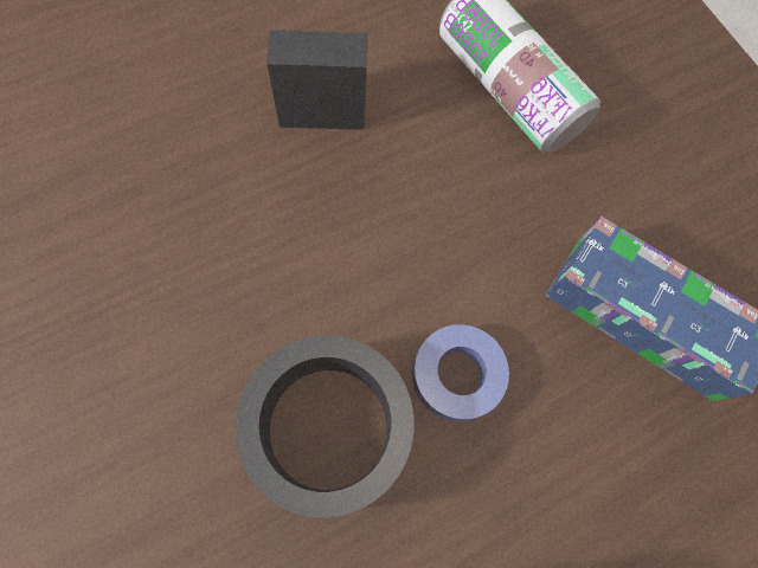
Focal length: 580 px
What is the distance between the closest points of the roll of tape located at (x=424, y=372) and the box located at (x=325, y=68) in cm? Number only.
17
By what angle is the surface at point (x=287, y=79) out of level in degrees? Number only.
90
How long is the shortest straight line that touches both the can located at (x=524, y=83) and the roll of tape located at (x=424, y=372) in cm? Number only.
15
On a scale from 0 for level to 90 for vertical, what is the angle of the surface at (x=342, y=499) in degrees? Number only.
0
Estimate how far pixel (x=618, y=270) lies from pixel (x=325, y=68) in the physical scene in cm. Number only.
23
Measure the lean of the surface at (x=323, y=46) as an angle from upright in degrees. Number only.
90
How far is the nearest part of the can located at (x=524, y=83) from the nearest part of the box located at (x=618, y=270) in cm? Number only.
7
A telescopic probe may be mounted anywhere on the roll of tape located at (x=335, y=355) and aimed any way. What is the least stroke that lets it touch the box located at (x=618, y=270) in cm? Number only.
13
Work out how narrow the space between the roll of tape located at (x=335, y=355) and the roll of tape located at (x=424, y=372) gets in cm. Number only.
1
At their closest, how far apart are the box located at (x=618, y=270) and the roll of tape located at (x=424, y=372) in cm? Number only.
6
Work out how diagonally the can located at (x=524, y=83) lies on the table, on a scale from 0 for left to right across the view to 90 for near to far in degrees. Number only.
55
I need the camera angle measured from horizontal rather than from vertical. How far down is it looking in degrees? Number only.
72
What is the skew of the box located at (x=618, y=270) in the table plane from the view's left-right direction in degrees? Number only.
34
